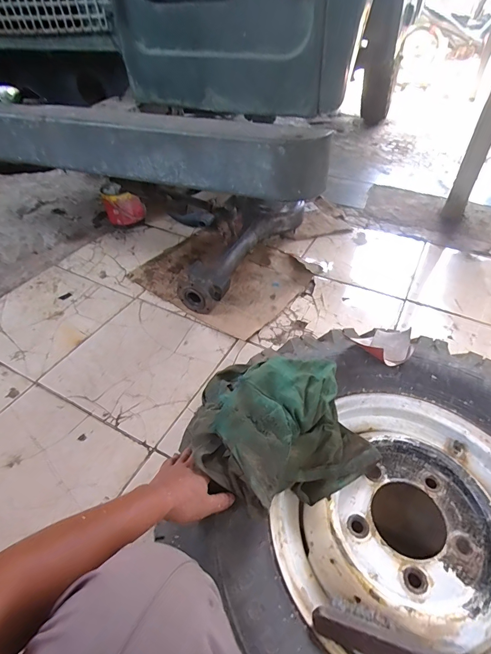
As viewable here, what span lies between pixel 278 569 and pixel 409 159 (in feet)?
7.28

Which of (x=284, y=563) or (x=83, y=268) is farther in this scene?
(x=83, y=268)

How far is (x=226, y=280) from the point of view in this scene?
1.12 m

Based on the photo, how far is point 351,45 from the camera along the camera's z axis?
1.879 feet

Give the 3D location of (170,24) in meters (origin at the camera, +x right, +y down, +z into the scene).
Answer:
(-0.128, -0.516, 0.603)

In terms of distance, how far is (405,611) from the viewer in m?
0.47

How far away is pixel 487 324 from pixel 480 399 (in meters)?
0.54

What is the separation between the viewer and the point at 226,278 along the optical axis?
3.688 feet

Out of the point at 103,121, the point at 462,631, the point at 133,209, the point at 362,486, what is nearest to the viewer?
the point at 462,631

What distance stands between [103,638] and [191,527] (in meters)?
0.30

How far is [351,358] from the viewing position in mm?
717

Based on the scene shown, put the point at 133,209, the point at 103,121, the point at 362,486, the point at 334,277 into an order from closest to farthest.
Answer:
the point at 362,486
the point at 103,121
the point at 334,277
the point at 133,209

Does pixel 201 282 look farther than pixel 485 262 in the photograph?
No

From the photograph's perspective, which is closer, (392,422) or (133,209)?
(392,422)

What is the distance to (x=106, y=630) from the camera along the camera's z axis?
224 mm

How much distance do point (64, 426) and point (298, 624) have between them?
656 millimetres

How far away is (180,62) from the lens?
636mm

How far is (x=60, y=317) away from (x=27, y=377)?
0.775 ft

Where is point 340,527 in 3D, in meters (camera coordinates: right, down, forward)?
(0.147, 0.311, 0.547)

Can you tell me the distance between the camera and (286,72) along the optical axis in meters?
0.59

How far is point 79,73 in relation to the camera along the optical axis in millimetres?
936

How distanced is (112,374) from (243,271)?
0.57 meters

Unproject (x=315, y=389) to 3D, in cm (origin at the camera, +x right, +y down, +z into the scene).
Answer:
(12.2, 10.8, 61.8)
